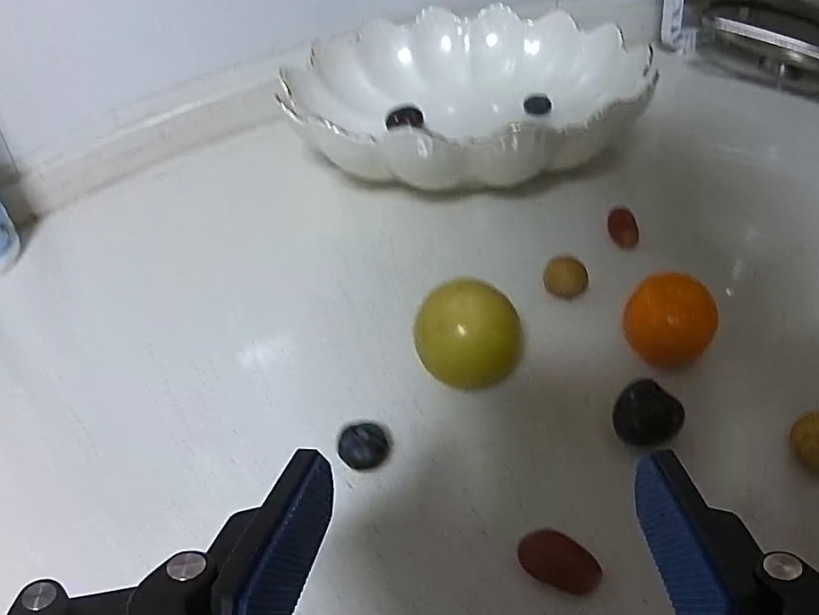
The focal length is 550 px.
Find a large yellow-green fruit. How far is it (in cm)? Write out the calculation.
Location: (467, 323)
Endpoints: (467, 279), (467, 389)
Size in pixels = 389 - 279 = 110 px
Actual size ≈ 4.8 cm
Depth = focal length × actual size / size in pixels = 550 × 4.8 / 110 = 24.0 cm
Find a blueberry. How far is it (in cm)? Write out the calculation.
Location: (646, 411)
Endpoints: (625, 442), (666, 392)
Size in pixels = √((666 - 625)² + (442 - 392)²) = 65 px
Actual size ≈ 2.7 cm
Depth = focal length × actual size / size in pixels = 550 × 2.7 / 65 = 22.8 cm
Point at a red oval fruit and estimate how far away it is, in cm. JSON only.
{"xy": [551, 558], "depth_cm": 18.1}
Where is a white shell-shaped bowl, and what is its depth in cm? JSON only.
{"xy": [471, 72], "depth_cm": 48.4}
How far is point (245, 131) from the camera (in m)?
0.473
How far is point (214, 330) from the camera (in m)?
0.289
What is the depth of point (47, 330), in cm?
29.7
